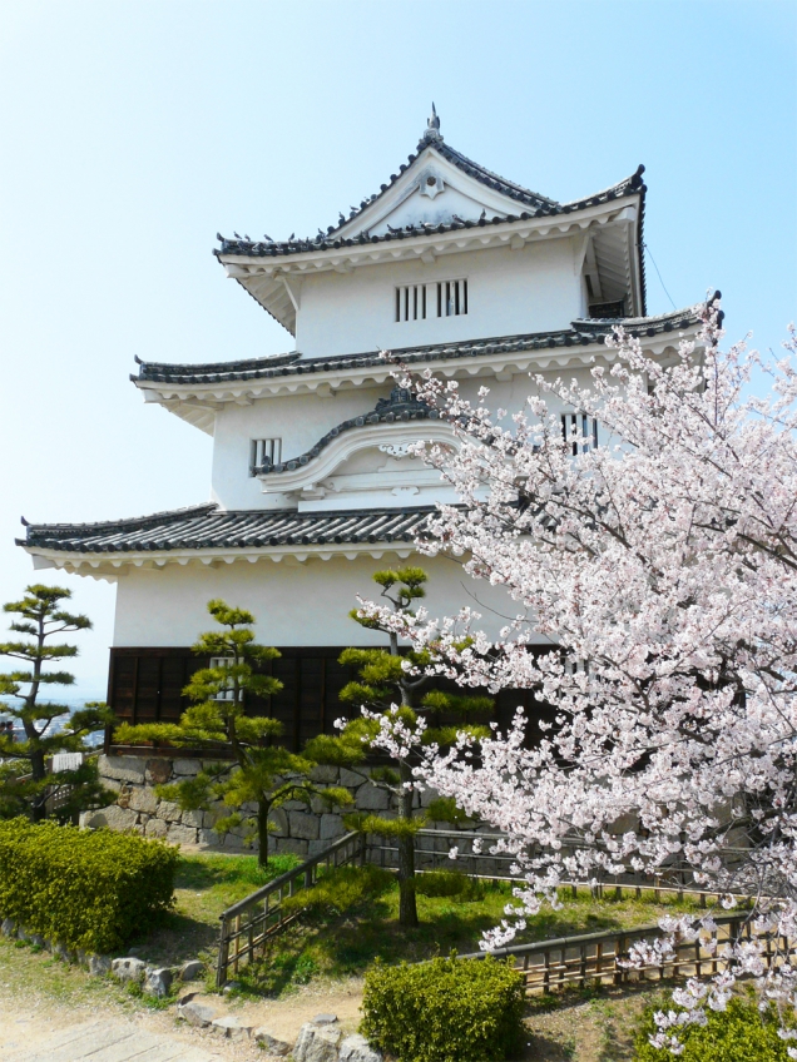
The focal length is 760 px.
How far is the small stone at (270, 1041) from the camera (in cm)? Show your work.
Endpoints: (253, 1031), (288, 1053)
Real size ≈ 32.7 cm
Size in the image = √((288 - 253)² + (1053 - 1031)²) = 41 px
Distance from the camera = focal length × real size / size in the image = 760 × 32.7 / 41 = 606.1 cm
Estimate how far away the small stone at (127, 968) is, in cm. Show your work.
Endpoints: (110, 968), (147, 968)
Real size ≈ 34.0 cm
Size in the image = 147 - 110 = 37 px
Distance from the camera = focal length × real size / size in the image = 760 × 34.0 / 37 = 698.4 cm
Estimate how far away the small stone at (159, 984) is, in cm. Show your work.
Endpoints: (143, 982), (172, 982)
Real size ≈ 25.7 cm
Size in the image = 172 - 143 = 29 px
Distance from the camera = focal length × real size / size in the image = 760 × 25.7 / 29 = 673.5 cm
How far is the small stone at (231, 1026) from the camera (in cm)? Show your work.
Endpoints: (211, 1022), (251, 1032)
Real size ≈ 34.1 cm
Size in the image = √((251 - 211)² + (1032 - 1022)²) = 41 px
Distance from the camera = focal length × real size / size in the image = 760 × 34.1 / 41 = 632.1 cm
